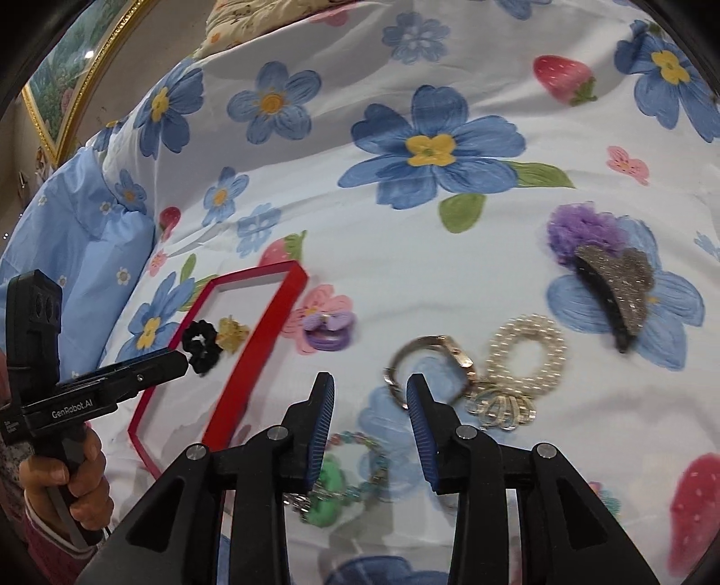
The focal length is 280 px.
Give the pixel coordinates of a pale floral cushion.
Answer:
[252,22]

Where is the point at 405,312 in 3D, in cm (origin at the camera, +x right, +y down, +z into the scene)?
(3.3, 0.3, 23.1)

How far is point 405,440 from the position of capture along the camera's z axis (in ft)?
0.56

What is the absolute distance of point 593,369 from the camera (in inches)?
5.44

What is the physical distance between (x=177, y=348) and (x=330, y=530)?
13.55 inches

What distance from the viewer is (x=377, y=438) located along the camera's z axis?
177 millimetres

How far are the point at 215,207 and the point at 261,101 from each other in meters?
0.24

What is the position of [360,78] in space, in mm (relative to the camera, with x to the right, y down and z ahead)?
(-9, -380, 342)

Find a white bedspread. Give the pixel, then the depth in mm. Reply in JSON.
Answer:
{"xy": [360, 251], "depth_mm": 297}

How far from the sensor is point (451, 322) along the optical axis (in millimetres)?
208

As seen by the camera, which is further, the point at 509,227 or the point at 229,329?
the point at 229,329

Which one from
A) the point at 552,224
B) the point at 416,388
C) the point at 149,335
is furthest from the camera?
the point at 149,335

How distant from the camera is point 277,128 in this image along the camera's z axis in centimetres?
40.3

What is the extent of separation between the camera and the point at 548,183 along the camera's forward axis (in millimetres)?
253

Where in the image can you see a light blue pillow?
(85, 234)

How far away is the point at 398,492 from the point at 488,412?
78 millimetres

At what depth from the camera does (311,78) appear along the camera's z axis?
34.4 centimetres

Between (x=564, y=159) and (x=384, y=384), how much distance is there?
1.206ft

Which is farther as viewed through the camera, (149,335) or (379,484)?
(149,335)

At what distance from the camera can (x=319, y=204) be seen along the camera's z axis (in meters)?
0.38
